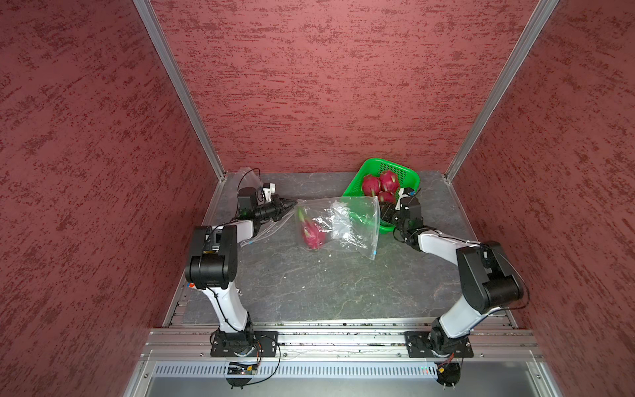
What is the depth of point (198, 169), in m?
1.063
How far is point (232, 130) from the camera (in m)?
1.066
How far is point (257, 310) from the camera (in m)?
0.824
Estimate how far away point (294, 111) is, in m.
0.990
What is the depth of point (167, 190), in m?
0.849
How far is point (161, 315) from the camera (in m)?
0.831
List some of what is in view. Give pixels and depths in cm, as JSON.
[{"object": "aluminium rail frame", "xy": [520, 353], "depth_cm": 74.8}]
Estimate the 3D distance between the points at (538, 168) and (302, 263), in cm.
85.6
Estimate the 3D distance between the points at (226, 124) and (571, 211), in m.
1.231
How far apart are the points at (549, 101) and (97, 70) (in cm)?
124.2
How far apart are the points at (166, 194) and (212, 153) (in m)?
0.353
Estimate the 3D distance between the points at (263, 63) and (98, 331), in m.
0.912
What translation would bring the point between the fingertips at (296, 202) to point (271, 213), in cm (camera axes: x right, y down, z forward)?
-8.0, 3.9, -7.6
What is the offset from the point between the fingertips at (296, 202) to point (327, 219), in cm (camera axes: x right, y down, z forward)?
12.0, 6.2, -6.5
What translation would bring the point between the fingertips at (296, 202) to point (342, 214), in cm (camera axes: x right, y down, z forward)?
17.5, 4.2, -8.2
